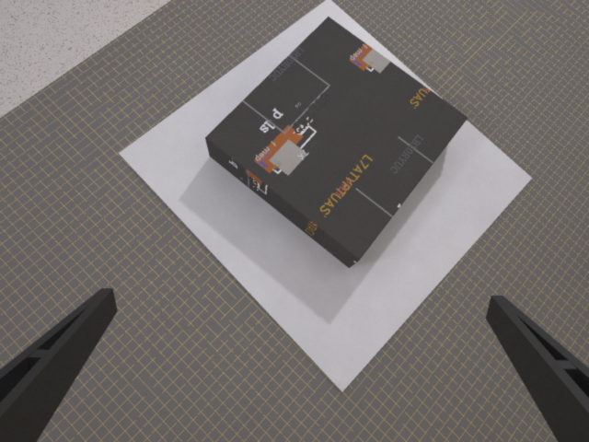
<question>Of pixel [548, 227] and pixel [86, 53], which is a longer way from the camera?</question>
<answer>pixel [86, 53]</answer>
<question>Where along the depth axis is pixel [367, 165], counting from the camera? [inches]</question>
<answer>about 14.4 inches</answer>
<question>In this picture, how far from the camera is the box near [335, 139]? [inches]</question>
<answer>about 14.6 inches</answer>
